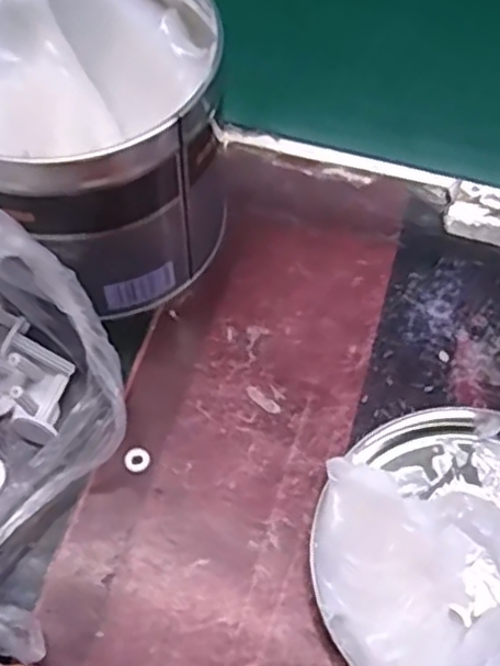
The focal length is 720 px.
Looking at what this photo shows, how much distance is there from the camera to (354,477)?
28.2 cm

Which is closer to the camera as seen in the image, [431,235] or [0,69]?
[0,69]

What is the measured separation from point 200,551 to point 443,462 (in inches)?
4.36

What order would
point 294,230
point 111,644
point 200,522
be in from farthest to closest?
point 294,230
point 200,522
point 111,644

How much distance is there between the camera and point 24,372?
316 mm

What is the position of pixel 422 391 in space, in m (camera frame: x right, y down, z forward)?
(0.077, 0.027, 0.329)

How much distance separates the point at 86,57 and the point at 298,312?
0.151 meters

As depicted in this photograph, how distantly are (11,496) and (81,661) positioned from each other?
0.237ft

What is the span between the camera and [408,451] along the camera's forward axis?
1.021ft

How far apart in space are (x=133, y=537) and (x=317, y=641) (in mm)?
85

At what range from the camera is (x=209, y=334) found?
1.114 feet

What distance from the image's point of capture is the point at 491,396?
32.7cm

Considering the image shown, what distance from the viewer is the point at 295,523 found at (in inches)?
11.59

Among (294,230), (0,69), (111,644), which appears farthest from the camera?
(294,230)

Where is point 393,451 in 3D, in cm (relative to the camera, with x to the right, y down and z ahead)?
(6.1, 5.2, 31.0)

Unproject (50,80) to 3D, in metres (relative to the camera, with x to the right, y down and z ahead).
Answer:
(-0.090, -0.112, 0.333)

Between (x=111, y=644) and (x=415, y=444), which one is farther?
(x=415, y=444)

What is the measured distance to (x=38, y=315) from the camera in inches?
12.22

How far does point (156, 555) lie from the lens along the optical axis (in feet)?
0.940

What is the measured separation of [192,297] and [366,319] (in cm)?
8.4

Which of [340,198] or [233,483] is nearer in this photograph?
[233,483]

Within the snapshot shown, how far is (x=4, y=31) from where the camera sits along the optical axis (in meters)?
0.334

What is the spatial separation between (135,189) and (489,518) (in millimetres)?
204
